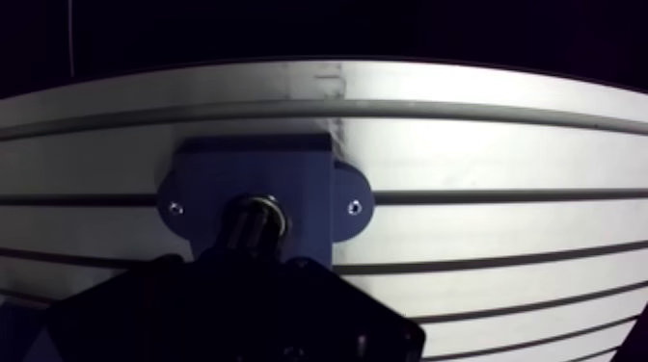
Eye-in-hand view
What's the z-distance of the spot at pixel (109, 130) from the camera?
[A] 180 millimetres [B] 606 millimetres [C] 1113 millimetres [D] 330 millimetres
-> A
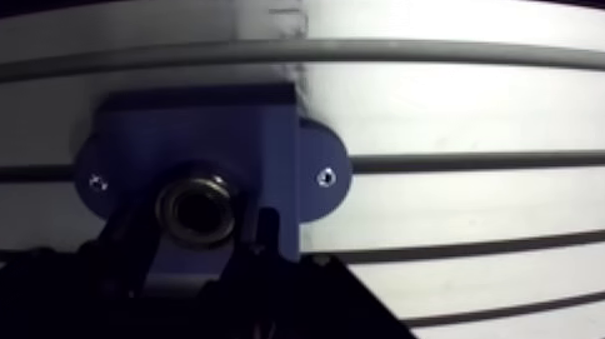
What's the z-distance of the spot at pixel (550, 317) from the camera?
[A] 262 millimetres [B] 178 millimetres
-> A
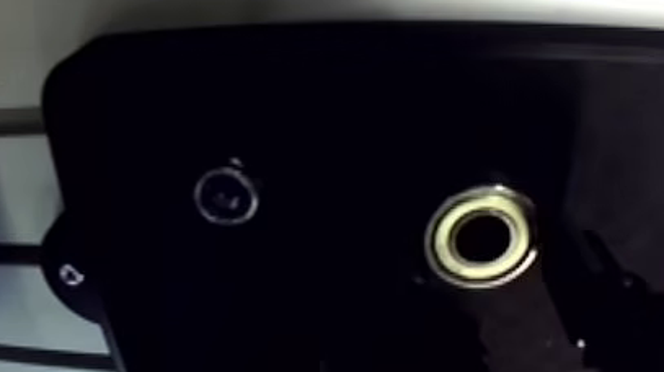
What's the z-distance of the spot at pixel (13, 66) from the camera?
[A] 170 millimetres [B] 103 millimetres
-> A
